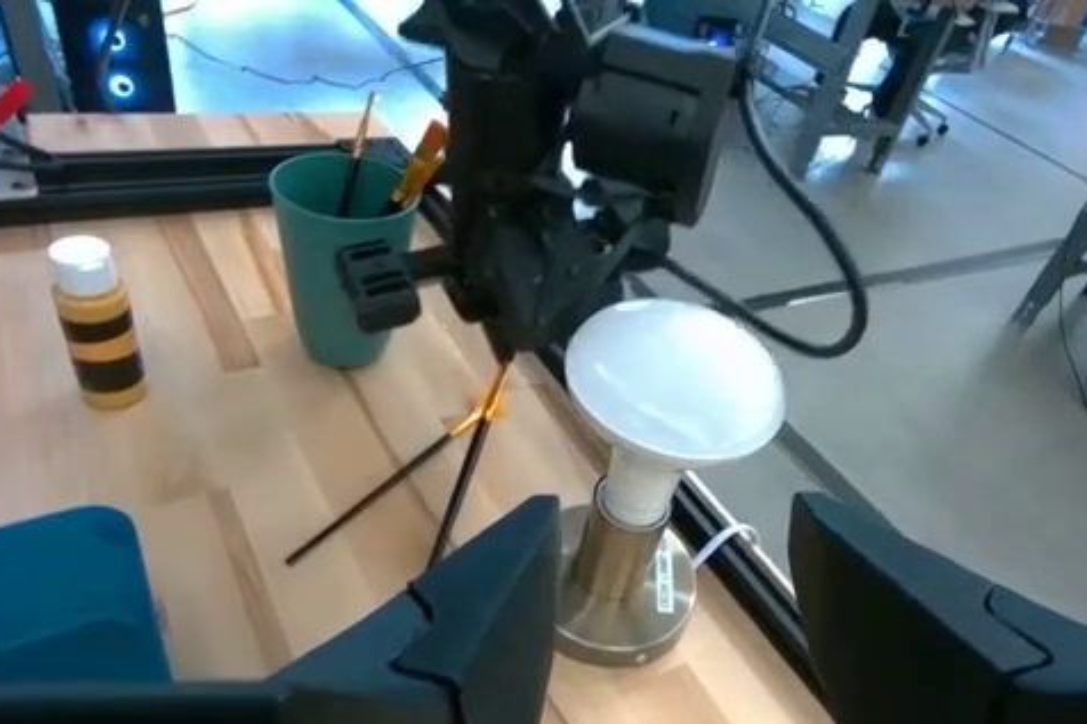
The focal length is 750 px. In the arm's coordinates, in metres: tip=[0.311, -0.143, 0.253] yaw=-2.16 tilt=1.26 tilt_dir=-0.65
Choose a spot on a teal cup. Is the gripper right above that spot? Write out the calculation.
Teal cup: pixel (309, 179)
Going straight down, the gripper lands: below the image
Gap right in the image ≈ -0.185 m
Gap up in the image ≈ 0.380 m
Image right, in the arm's axes = (cos(yaw), sin(yaw)) = (cos(-2.16), sin(-2.16)) = (-0.556, -0.831)
Image up, in the arm's axes = (-sin(yaw), cos(yaw)) = (0.831, -0.556)
Move = gap right × image right + gap up × image up = -0.185 × (-0.556, -0.831) + 0.380 × (0.831, -0.556) = (0.419, -0.058) m
Target = tip + move = (0.311, -0.143) + (0.419, -0.058) = (0.730, -0.201) m
Distance to move = √(0.419² + (-0.058)²) = 0.423 m
Lined up (within 0.02 m)? 0.423 ≥ 0.02, so no
